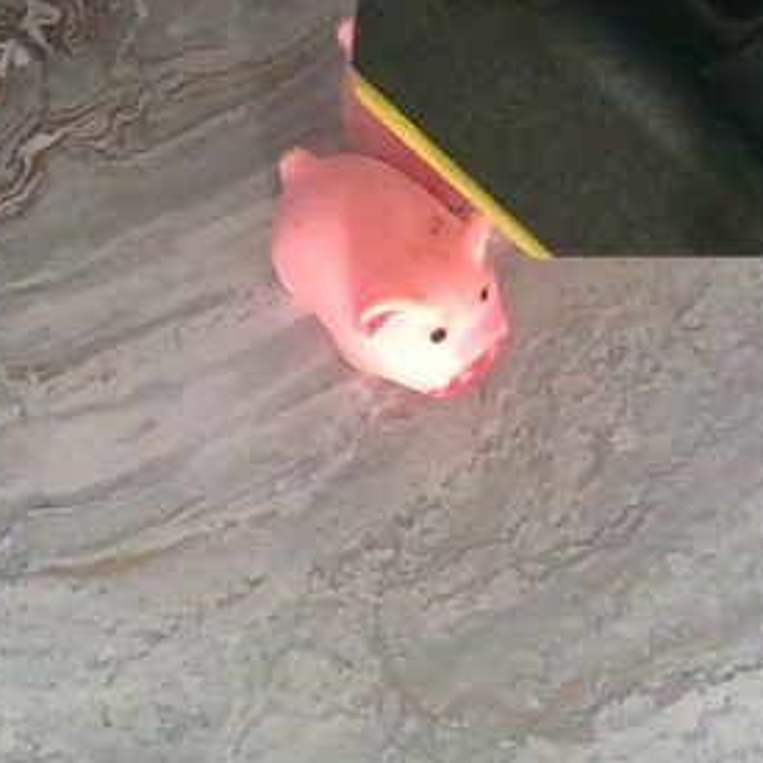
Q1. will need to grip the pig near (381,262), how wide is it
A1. about 0.03 m

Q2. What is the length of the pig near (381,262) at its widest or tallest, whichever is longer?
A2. about 0.05 m

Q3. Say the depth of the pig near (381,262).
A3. about 0.18 m

